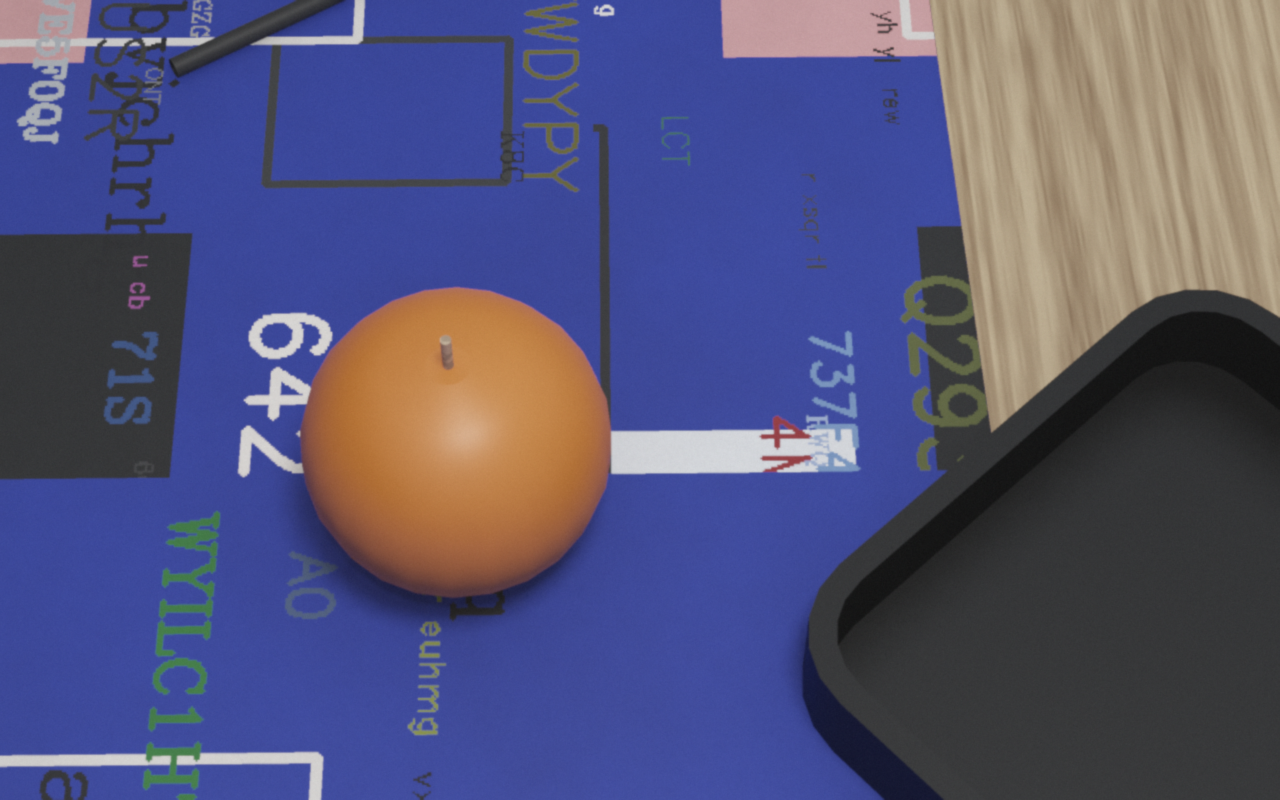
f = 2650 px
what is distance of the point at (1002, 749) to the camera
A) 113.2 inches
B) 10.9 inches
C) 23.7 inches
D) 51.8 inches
C) 23.7 inches
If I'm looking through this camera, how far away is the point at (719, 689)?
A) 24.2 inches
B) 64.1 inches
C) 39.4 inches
A) 24.2 inches
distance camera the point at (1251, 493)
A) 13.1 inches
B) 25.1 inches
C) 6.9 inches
B) 25.1 inches
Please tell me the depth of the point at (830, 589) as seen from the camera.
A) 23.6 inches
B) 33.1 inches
A) 23.6 inches
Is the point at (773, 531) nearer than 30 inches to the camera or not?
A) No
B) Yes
B) Yes
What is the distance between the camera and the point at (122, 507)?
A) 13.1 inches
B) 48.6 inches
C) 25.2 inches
C) 25.2 inches
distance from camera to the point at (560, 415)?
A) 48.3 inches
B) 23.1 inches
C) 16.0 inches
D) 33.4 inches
B) 23.1 inches
